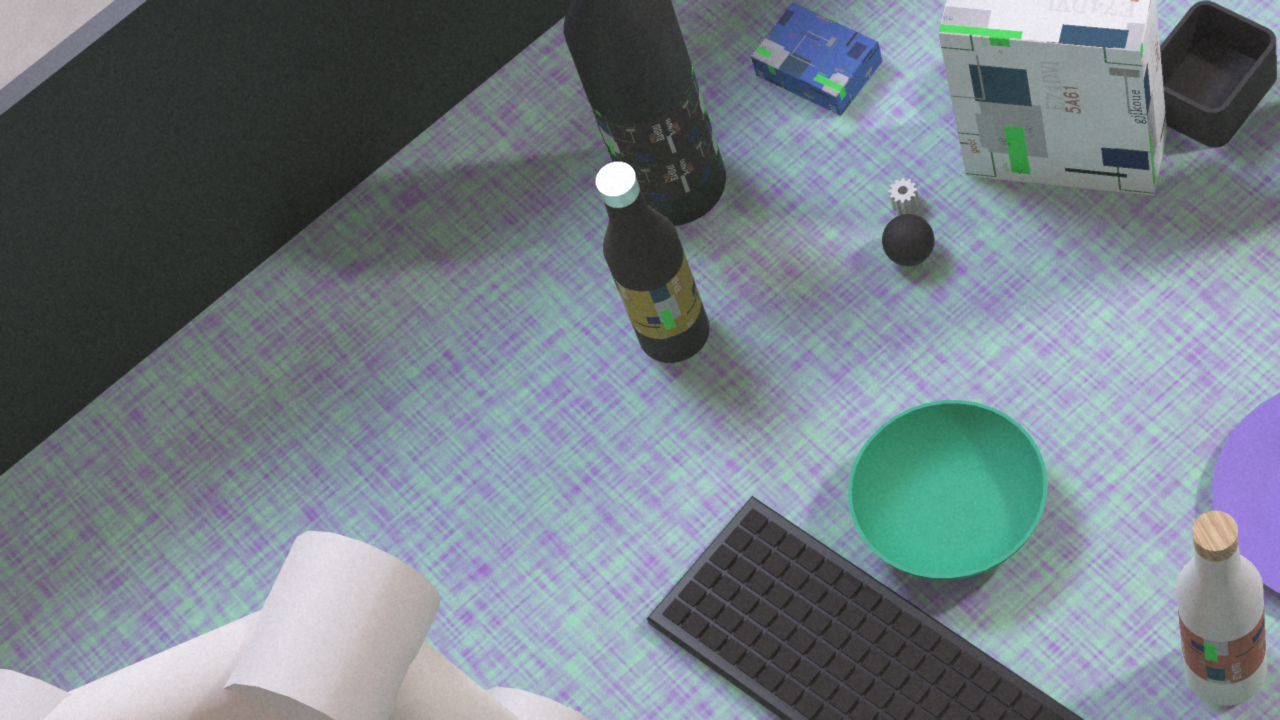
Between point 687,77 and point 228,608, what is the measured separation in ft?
1.851

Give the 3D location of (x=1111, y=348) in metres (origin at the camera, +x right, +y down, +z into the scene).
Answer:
(0.373, -0.009, 2.311)

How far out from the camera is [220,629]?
1.881 meters

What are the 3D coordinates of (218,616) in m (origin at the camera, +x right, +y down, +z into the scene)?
(-0.340, 0.207, 2.355)

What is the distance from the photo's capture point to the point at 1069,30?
7.288 feet

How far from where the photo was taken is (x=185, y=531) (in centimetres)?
240.1

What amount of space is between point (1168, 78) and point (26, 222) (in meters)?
0.936

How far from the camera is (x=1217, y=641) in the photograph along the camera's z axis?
6.721ft

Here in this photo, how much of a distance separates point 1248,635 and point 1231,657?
1.11 inches

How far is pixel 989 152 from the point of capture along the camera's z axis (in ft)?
7.797

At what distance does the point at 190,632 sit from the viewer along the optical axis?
2353mm

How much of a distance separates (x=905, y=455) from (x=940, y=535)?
2.80 inches

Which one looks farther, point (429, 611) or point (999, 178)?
point (999, 178)

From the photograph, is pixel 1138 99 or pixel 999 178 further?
pixel 999 178

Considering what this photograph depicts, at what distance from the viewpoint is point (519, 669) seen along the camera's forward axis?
2.277m

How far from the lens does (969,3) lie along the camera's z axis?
88.68 inches

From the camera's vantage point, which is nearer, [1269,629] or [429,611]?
[429,611]
